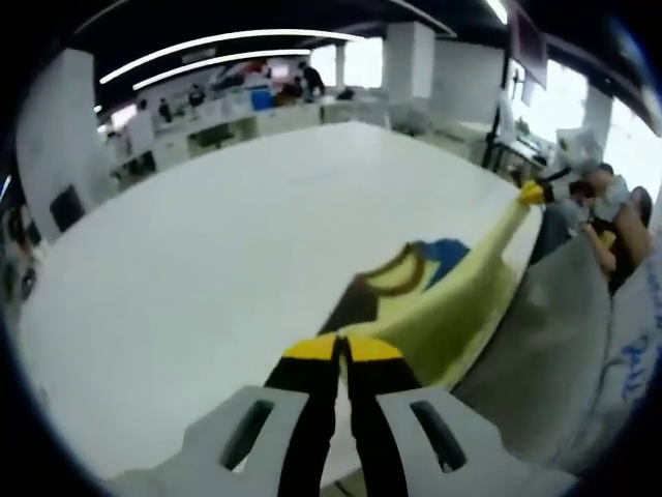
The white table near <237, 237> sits 40.6 centimeters from the camera.
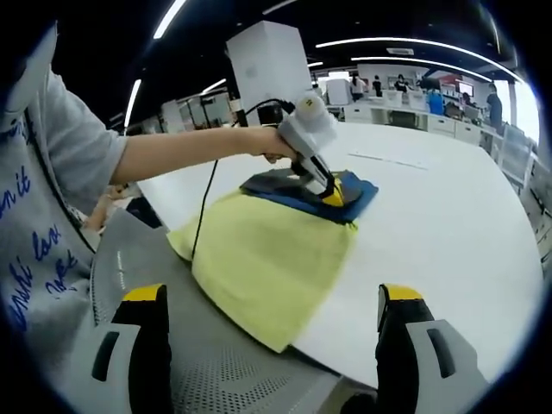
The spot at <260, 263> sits 28.5 centimeters from the camera.
